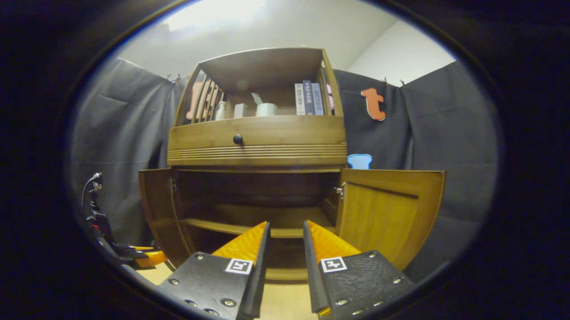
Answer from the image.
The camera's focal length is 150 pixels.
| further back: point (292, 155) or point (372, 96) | Point (372, 96). |
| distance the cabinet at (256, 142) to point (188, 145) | 23 cm. |
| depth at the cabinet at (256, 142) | 39 cm. |
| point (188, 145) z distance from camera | 39 cm. |
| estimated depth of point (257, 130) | 39 cm. |
